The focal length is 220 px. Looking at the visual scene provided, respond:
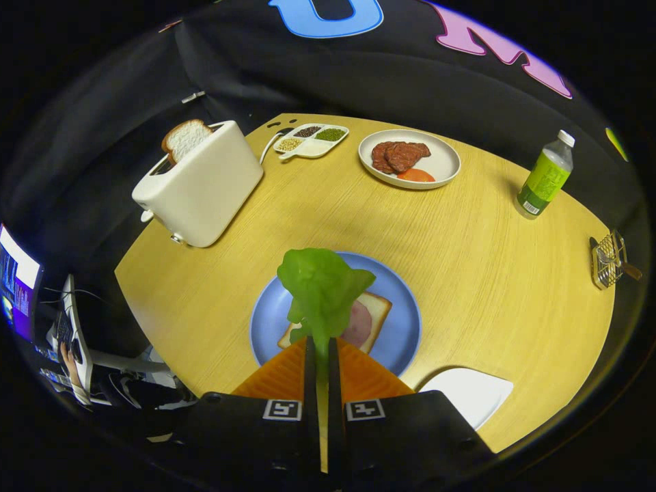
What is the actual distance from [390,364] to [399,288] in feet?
0.34

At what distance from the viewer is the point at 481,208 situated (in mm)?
317

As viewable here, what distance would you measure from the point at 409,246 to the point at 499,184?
0.919ft

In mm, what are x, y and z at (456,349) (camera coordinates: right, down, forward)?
(157, 143, 213)

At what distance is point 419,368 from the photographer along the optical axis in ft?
0.69

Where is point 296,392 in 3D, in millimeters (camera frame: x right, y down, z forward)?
(-14, 72, 76)

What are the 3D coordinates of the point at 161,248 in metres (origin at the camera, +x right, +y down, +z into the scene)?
(-0.380, 0.002, 0.411)

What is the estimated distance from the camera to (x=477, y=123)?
38.6 centimetres

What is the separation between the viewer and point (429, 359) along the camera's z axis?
0.703ft

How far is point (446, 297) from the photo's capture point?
0.25 m

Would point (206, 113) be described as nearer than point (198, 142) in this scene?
No

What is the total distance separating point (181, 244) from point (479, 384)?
1.885 ft

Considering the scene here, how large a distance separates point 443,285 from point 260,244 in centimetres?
28.0

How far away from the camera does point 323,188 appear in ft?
1.29

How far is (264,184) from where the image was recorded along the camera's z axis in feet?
1.43

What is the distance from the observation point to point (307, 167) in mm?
437

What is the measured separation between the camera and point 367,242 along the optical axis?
1.039 ft

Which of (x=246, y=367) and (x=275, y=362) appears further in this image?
(x=246, y=367)

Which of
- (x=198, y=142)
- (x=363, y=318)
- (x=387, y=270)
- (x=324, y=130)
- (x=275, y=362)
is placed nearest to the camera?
(x=275, y=362)

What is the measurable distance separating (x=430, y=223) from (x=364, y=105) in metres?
0.49

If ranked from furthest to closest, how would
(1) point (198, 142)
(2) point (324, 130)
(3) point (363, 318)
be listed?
(2) point (324, 130), (1) point (198, 142), (3) point (363, 318)

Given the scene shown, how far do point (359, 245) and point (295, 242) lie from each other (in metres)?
0.10

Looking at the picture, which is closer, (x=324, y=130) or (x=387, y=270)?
(x=387, y=270)
